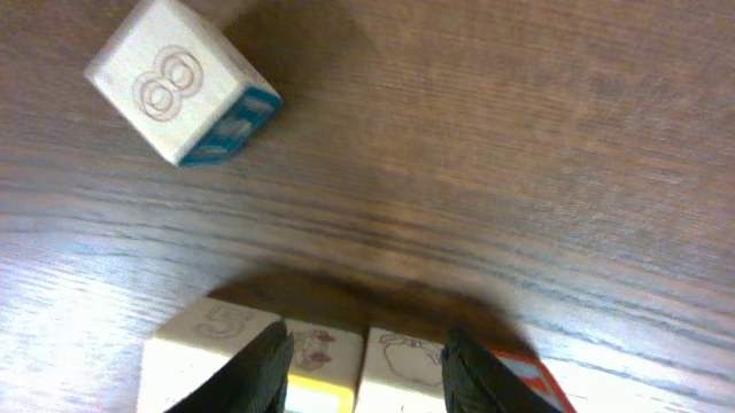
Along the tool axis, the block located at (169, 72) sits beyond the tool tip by 0.02 m.
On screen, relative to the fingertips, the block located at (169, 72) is higher.
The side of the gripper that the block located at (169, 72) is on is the left.
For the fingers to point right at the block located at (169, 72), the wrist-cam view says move up.
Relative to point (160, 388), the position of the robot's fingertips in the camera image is higher.
